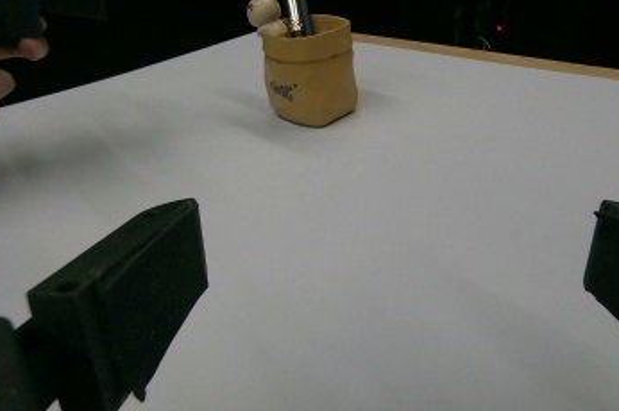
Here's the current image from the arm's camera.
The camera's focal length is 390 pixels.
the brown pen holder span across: 7.5 centimeters
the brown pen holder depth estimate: 31.4 centimeters
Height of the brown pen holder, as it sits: 7.4 centimeters
